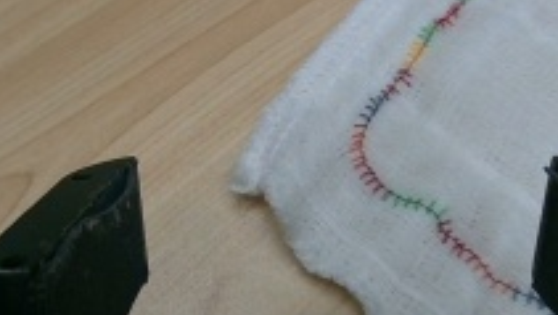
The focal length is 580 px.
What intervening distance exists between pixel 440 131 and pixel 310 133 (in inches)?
1.44

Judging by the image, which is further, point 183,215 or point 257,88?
point 257,88

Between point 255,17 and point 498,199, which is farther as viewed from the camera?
point 255,17

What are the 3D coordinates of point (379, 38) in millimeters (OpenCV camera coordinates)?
(32, -37, 182)

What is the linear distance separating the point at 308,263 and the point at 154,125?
0.205 feet

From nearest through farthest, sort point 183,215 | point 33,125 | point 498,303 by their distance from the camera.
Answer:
1. point 498,303
2. point 183,215
3. point 33,125

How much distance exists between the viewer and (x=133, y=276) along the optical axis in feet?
0.32

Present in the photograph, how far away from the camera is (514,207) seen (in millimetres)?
146

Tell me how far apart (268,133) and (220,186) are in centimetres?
2.1

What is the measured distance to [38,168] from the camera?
0.540 feet

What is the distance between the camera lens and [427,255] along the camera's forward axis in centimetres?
14.0

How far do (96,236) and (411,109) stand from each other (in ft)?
0.35

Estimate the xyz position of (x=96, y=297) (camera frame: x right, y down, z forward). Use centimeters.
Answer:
(-2.6, 2.0, 8.3)

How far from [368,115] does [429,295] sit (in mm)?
56

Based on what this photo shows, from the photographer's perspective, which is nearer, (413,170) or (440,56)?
(413,170)

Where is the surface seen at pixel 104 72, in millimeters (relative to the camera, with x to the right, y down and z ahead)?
(-54, -26, 183)

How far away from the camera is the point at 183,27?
19.1 centimetres

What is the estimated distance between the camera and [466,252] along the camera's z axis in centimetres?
14.0

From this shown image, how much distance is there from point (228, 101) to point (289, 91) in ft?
0.06

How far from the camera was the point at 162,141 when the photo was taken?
0.17 m

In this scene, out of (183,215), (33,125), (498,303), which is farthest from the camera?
(33,125)

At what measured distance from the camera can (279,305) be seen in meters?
0.14

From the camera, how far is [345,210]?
14.9 centimetres
